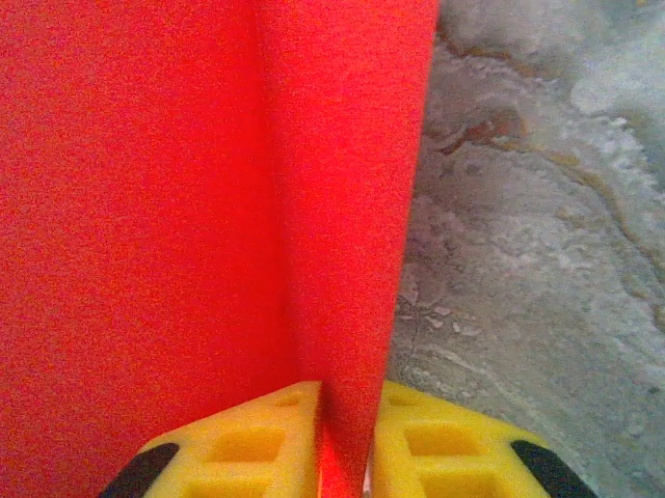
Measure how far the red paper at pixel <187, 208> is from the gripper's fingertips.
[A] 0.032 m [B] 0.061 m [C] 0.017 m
B
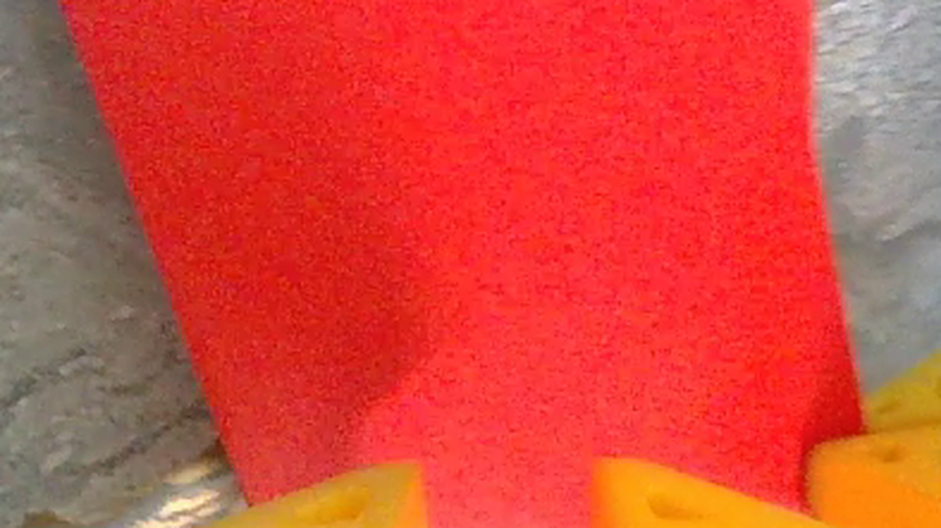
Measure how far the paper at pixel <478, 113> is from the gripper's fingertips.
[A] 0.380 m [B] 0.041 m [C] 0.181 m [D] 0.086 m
B
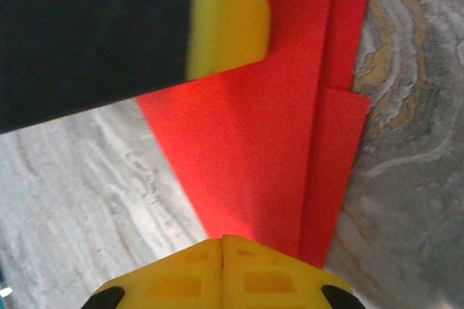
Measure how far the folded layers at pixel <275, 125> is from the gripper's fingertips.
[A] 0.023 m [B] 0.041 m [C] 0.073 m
B
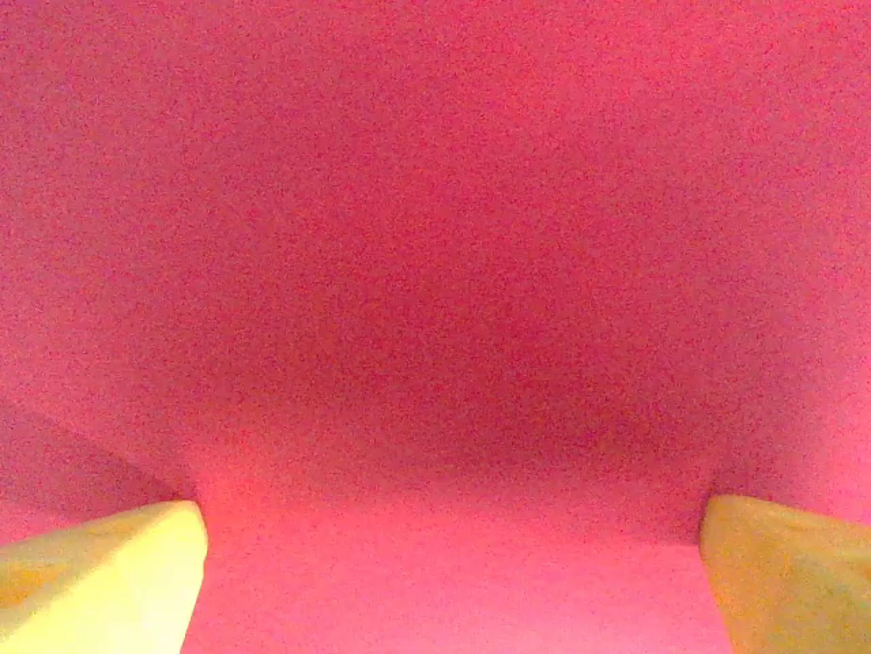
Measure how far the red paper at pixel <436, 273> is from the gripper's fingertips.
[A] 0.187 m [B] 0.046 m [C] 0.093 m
B
